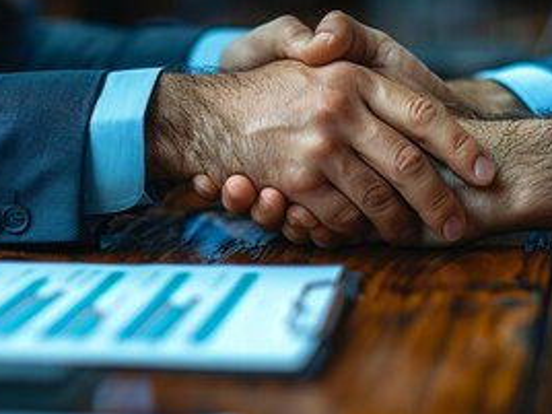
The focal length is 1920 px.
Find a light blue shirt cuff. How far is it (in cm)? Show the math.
Pixel: (118, 143)
Endpoints: (106, 213), (130, 71)
Span in pixels = sqrt((130 - 106)**2 + (213 - 71)**2) = 144 px
Real span ~ 8.2 cm
Depth = focal length * real span / span in pixels = 1920 * 8.2 / 144 = 109.3 cm
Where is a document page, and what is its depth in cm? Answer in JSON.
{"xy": [73, 316], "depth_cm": 90.4}
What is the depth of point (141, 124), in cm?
108.9
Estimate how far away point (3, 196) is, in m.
1.077
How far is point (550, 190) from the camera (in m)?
1.089
